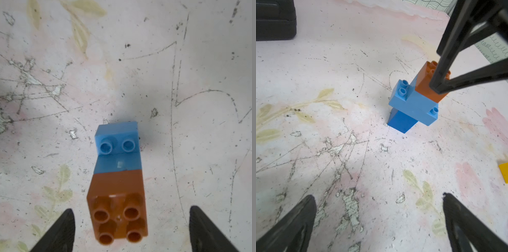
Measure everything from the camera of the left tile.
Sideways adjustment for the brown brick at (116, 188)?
Left 0.8 cm.

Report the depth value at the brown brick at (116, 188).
9.6 cm.

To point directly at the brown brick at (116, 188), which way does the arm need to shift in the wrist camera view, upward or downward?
Up.

